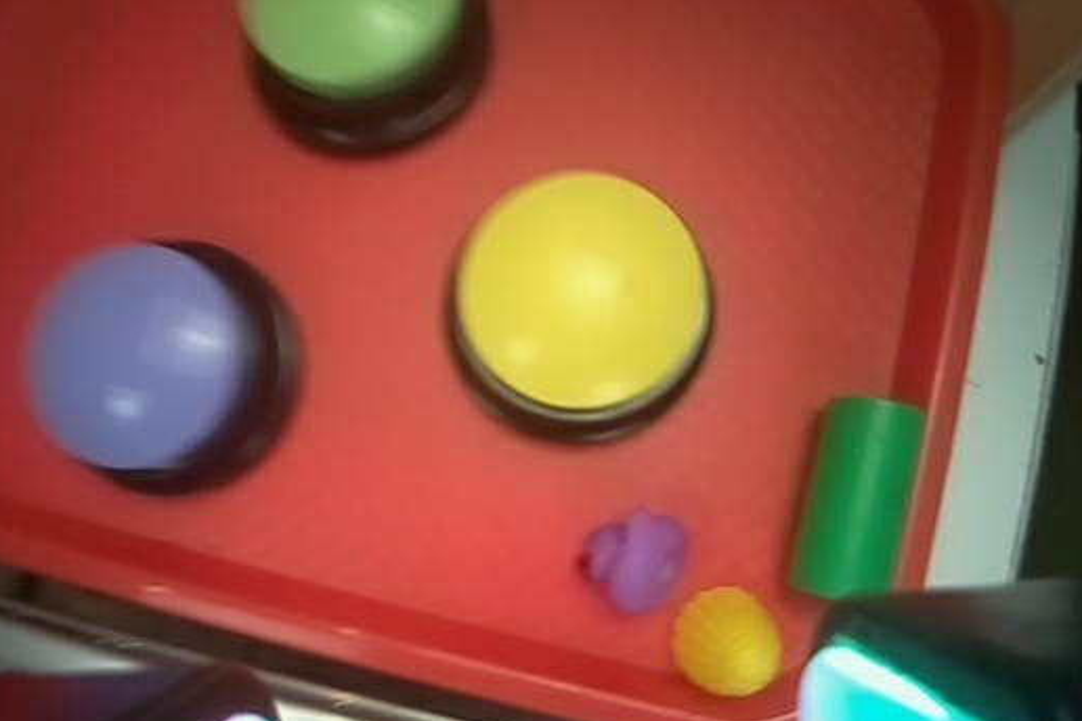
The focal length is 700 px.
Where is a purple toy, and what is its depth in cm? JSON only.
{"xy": [638, 560], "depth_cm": 20.4}
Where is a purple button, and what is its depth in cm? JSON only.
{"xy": [139, 353], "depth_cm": 20.1}
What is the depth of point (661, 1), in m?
0.245
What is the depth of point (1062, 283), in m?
0.237
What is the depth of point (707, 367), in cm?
23.3
